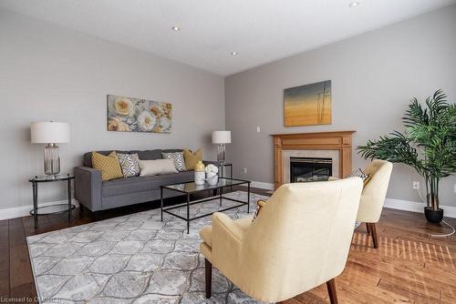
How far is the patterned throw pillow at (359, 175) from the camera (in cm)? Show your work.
Edges: (352, 171), (368, 182)
Actual span ≈ 17.4 cm
Span in the image = sqrt((368 - 352)^2 + (182 - 171)^2) = 19 px
Focal length ≈ 230 px
Distance = focal length * actual span / span in the image = 230 * 17.4 / 19 = 210.6 cm
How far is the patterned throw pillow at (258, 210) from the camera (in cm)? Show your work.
Edges: (265, 199), (252, 220)
Actual span ≈ 13.1 cm
Span in the image = sqrt((265 - 252)^2 + (220 - 199)^2) = 25 px
Distance = focal length * actual span / span in the image = 230 * 13.1 / 25 = 120.5 cm
